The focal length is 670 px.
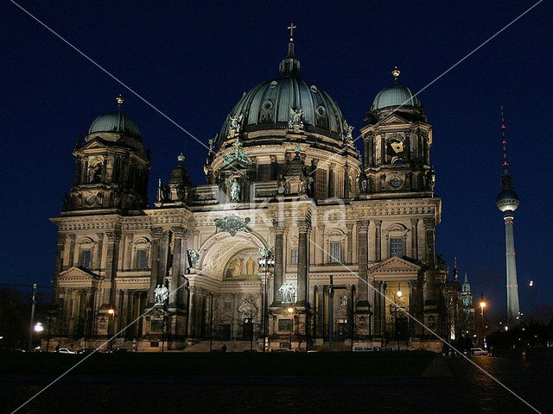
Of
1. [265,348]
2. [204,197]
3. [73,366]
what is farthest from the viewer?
[204,197]

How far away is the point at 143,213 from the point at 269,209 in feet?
48.4

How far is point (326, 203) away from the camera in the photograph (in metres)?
66.4

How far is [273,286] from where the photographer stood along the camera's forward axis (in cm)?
6481

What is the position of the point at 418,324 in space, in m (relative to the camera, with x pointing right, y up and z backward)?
(12.59, -10.45, -58.94)

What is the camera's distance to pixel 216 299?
73750mm

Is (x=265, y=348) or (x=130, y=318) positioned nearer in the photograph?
(x=265, y=348)

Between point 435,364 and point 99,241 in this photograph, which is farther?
point 99,241

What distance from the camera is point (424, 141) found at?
6600 centimetres

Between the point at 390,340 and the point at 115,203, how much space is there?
3324cm

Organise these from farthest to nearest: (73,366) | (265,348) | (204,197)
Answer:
(204,197)
(265,348)
(73,366)

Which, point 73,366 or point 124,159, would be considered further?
point 124,159

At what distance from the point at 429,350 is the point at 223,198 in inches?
1043

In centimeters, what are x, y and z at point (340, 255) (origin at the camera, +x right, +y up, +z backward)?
(622, -478, -6512)

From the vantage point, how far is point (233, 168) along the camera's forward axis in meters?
69.9

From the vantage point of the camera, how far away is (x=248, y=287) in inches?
2891

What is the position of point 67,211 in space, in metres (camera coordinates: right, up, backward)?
(-23.09, -0.53, -73.62)

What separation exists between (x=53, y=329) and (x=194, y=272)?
17.0 metres

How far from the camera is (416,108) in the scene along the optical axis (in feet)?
219

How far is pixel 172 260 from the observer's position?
2670 inches

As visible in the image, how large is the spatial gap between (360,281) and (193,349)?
17.8 meters

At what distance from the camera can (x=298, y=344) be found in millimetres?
59938

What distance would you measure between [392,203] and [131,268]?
28.6 m
